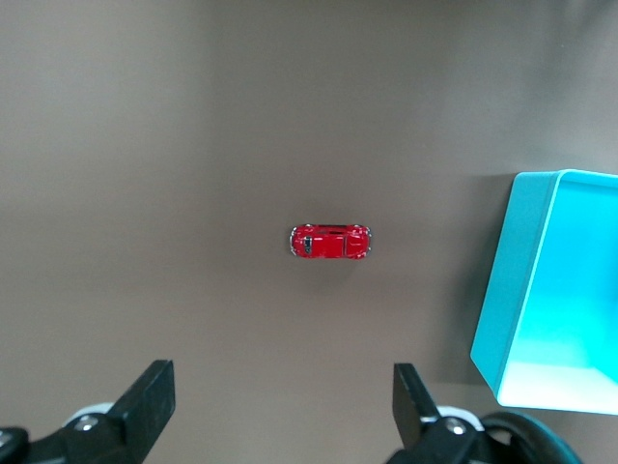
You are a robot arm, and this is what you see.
Q1. What's the z-distance of the box from the camera in mm?
A1. ~479 mm

Q2. What does the toy measure lengthwise in mm?
A2. ~111 mm

Q3. I'd like to know the width of the toy. Measure in mm.
A3. ~45 mm

Q4. Where along the depth axis is the toy, counting from the camera in mm?
A4. ~504 mm

